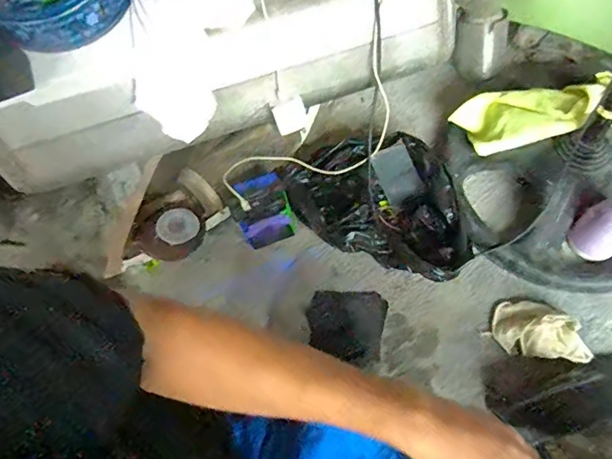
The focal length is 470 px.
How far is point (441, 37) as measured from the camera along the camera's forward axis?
2.502 ft

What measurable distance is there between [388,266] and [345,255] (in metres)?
0.08

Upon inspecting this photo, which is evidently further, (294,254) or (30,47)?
(294,254)

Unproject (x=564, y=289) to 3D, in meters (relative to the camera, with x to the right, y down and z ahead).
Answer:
(0.443, 0.103, 0.763)

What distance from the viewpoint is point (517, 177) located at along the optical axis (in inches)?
32.50

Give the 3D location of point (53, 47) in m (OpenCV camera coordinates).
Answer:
(-0.323, -0.234, 0.638)

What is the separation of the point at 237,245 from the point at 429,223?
14.01 inches

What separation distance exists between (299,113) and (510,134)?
386mm

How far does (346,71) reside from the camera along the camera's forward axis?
74.6 cm

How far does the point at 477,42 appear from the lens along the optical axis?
0.91 m

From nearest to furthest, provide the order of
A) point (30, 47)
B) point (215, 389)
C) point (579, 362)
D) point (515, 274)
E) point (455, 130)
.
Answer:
point (215, 389)
point (30, 47)
point (579, 362)
point (515, 274)
point (455, 130)

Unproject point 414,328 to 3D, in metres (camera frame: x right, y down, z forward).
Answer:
(0.185, 0.168, 0.780)

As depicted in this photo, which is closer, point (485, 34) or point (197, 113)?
point (197, 113)

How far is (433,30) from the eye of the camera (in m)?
0.75

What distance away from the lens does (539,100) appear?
804mm

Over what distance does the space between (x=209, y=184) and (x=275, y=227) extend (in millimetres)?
138

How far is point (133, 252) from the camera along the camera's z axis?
2.692ft

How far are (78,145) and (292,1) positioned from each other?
1.230 ft

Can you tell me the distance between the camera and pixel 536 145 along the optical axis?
806 millimetres

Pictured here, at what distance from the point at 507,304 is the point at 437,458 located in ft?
1.64

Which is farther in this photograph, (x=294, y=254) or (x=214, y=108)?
(x=294, y=254)

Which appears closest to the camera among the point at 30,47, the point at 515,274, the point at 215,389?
the point at 215,389

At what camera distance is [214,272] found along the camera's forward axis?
0.88 meters
